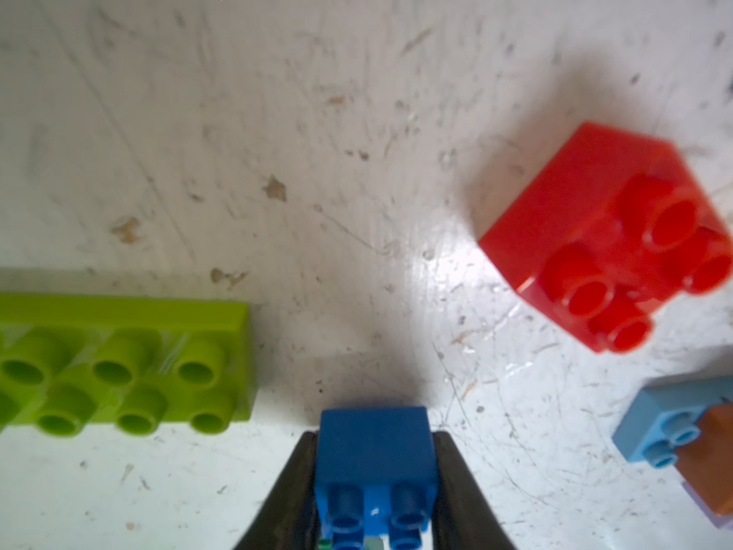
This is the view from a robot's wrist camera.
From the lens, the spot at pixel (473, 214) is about 7 centimetres away.
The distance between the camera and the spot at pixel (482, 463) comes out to 13 centimetres.
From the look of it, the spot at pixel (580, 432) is 12 centimetres from the camera.
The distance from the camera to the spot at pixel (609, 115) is 6 centimetres.
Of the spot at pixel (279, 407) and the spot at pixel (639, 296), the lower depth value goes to the spot at pixel (639, 296).
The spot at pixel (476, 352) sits 9 centimetres from the camera.
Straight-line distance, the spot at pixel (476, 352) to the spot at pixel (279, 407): 6 centimetres.
